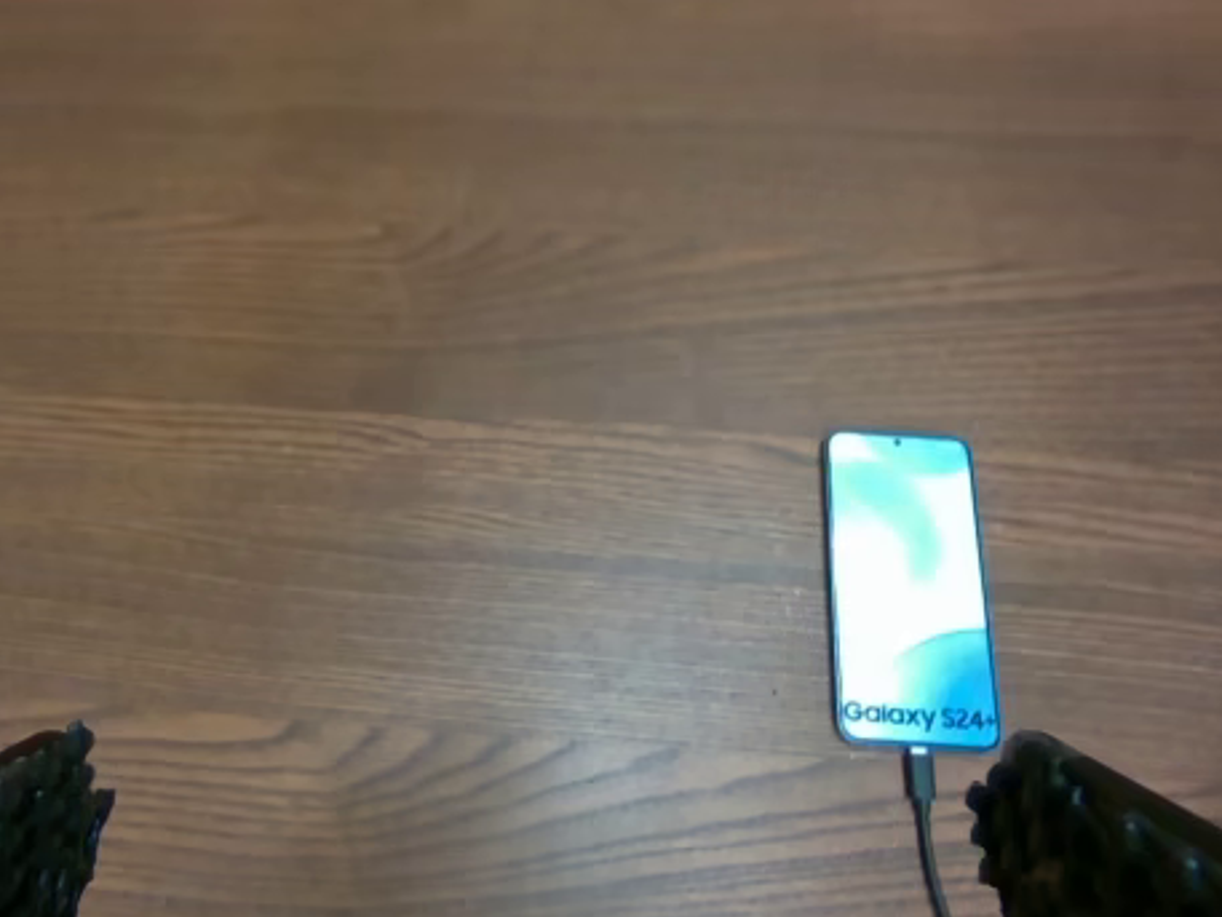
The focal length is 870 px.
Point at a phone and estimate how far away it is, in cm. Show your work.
Pixel: (905, 586)
Endpoints: (902, 433), (919, 756)
Size in the image = sqrt((919 - 902)**2 + (756 - 433)**2) = 323 px
Actual size ~ 16.2 cm
Distance = focal length * actual size / size in the image = 870 * 16.2 / 323 = 43.6 cm
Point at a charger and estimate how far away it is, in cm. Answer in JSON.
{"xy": [921, 776], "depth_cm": 40.2}
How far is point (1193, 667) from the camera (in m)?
0.42
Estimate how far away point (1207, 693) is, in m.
0.42
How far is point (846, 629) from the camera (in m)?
0.42
